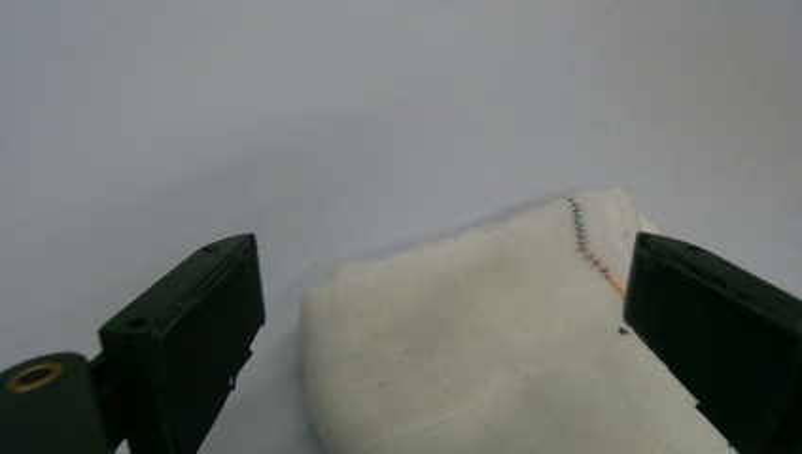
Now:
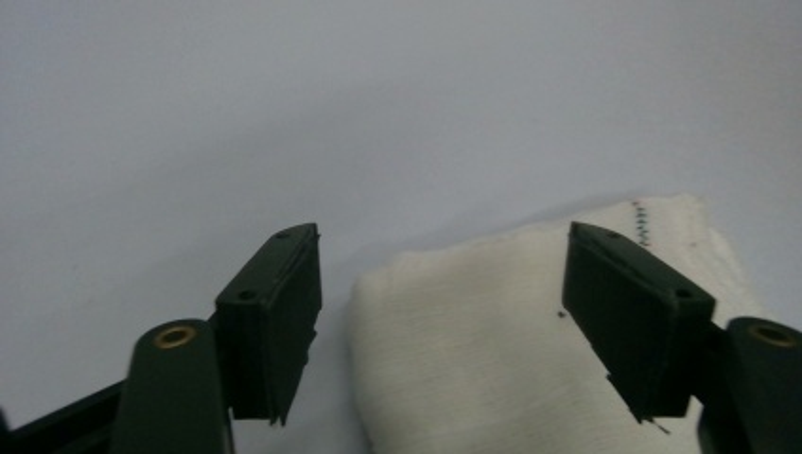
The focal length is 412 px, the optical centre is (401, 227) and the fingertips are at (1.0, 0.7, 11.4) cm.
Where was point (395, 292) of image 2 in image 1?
[341, 302]
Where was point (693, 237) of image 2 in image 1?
[625, 226]
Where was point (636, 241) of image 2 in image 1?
[573, 235]
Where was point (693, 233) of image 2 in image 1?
[625, 223]
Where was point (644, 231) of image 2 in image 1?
[579, 225]
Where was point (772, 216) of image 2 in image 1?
[698, 202]
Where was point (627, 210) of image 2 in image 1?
[563, 207]
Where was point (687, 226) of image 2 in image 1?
[619, 216]
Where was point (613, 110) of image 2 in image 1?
[547, 115]
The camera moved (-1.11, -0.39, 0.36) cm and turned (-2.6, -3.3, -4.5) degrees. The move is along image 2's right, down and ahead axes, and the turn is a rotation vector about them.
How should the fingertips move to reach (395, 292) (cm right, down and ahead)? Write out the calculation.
Match in image 1: (341, 302)
Lens distortion: small
Corrected for the turn = (341, 302) rotated by (2.6, 3.3, 4.5) degrees = (360, 278)
Shift in x = 360 − 395 = -35 px
Pixels from centre = 360 − 401 = -41 px
Depth = (focal length × move right − pixels from centre × move ahead) ÷ shift = (412 × (-1.11) − (-41) × 0.36) ÷ (-35) = (-457.32 − (-14.76)) ÷ (-35) = -442.56 ÷ (-35) = 12.6 cm
Right of the camera = (x − centre x) × depth ÷ focal length = (395 − 401) × 12.6 ÷ 412 = -0.2 cm
Down from the camera = (y − centre y) × depth ÷ focal length = (292 − 227) × 12.6 ÷ 412 = 2.0 cm
Offset = (right, down, depth) − fingertips = (-0.2, 2.0, 12.6) − (1.0, 0.7, 11.4) = (-1.2, 1.3, 1.2) cm
Would closing now pinch that exact spot? maybe
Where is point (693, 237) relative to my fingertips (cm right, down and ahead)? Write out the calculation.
Match in image 1: (625, 226)
Lens distortion: small
Corrected for the turn = (625, 226) rotated by (2.6, 3.3, 4.5) degrees = (657, 226)
Shift in x = 657 − 693 = -36 px
Pixels from centre = 657 − 401 = 256 px
Depth = (focal length × move right − pixels from centre × move ahead) ÷ shift = (412 × (-1.11) − 256 × 0.36) ÷ (-36) = (-457.32 − 92.16) ÷ (-36) = -549.48 ÷ (-36) = 15.3 cm
Right of the camera = (x − centre x) × depth ÷ focal length = (693 − 401) × 15.3 ÷ 412 = 10.8 cm
Down from the camera = (y − centre y) × depth ÷ focal length = (237 − 227) × 15.3 ÷ 412 = 0.4 cm
Offset = (right, down, depth) − fingertips = (10.8, 0.4, 15.3) − (1.0, 0.7, 11.4) = (9.8, -0.3, 3.9) cm
Would closing now pinch that exact spot? no
